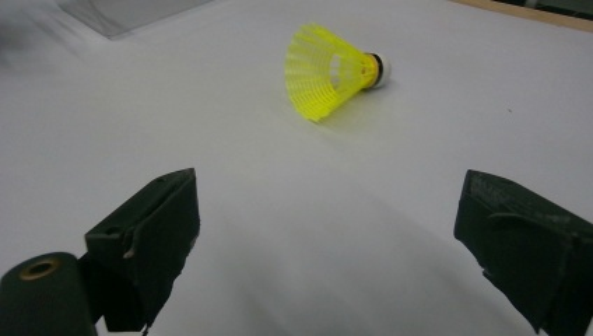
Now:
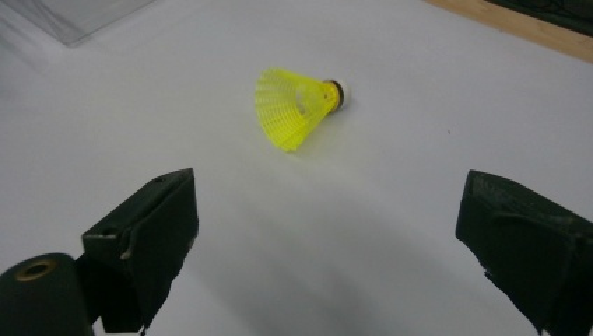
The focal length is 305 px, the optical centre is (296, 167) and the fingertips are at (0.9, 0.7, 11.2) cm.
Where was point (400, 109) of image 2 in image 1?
[447, 90]
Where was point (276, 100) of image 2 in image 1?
[308, 73]
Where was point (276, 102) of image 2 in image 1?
[308, 76]
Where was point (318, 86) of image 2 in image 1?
[355, 56]
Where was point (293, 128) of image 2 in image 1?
[324, 101]
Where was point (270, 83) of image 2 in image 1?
[302, 51]
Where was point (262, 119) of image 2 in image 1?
[291, 92]
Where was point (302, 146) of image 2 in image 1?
[333, 120]
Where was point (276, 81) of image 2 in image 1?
[308, 50]
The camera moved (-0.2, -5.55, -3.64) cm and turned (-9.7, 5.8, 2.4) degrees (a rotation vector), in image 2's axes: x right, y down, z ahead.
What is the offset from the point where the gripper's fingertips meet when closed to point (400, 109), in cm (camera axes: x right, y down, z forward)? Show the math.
Same point in image 1: (447, 90)
Lens distortion: small
Corrected for the turn = (447, 90) rotated by (9.7, -5.8, -2.4) degrees = (413, 31)
Disparity in y = 31 - 109 = -78 px
Pixels from centre = 31 - 167 = -136 px
Depth = (focal length * move down - pixels from centre * move ahead) / disparity = (305 * (-5.55) - (-136) * (-3.64)) / (-78) = (-1692.75 - 495.04) / (-78) = -2187.79 / (-78) = 28.0 cm
Right of the camera = (x - centre x) * depth / focal length = (400 - 296) * 28.0 / 305 = 9.5 cm
Down from the camera = (y - centre y) * depth / focal length = (109 - 167) * 28.0 / 305 = -5.3 cm
Offset = (right, down, depth) - fingertips = (9.5, -5.3, 28.0) - (0.9, 0.7, 11.2) = (8.6, -6.0, 16.8) cm
Would closing now pinch that exact spot? no
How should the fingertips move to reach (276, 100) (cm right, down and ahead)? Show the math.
Same point in image 1: (308, 73)
Lens distortion: small
Corrected for the turn = (308, 73) rotated by (9.7, -5.8, -2.4) degrees = (271, 13)
Disparity in y = 13 - 100 = -87 px
Pixels from centre = 13 - 167 = -154 px
Depth = (focal length * move down - pixels from centre * move ahead) / disparity = (305 * (-5.55) - (-154) * (-3.64)) / (-87) = (-1692.75 - 560.56) / (-87) = -2253.31 / (-87) = 25.9 cm
Right of the camera = (x - centre x) * depth / focal length = (276 - 296) * 25.9 / 305 = -1.7 cm
Down from the camera = (y - centre y) * depth / focal length = (100 - 167) * 25.9 / 305 = -5.7 cm
Offset = (right, down, depth) - fingertips = (-1.7, -5.7, 25.9) - (0.9, 0.7, 11.2) = (-2.6, -6.4, 14.7) cm
Would closing now pinch that exact spot? no
